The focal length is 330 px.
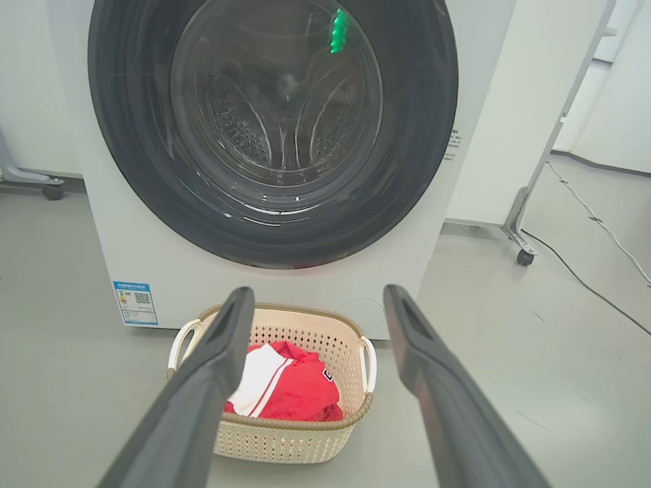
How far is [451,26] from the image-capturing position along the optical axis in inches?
16.79

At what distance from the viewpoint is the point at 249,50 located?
482 millimetres

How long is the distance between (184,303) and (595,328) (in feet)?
3.573

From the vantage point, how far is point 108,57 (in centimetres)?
42.0

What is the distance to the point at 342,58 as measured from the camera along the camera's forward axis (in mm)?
480

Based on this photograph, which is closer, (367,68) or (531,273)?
(367,68)

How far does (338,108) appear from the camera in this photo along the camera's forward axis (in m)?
0.515

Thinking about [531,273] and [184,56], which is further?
[531,273]

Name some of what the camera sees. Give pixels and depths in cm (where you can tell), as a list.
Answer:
- white washing machine [414,237]: 60.5 cm
- cream basket [285,440]: 43.1 cm
- wheeled white partition [519,230]

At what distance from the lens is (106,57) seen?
41.9cm

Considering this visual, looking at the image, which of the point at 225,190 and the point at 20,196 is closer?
the point at 225,190

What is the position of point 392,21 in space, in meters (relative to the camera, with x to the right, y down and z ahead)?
(0.085, -0.282, 0.429)

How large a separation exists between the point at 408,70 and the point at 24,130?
113.8cm

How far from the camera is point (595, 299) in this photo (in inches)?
42.07

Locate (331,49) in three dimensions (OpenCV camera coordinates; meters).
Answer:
(0.009, -0.274, 0.475)

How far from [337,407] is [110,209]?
1.605 feet

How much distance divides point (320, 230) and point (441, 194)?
0.213 meters

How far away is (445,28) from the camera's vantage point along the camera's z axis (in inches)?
16.74
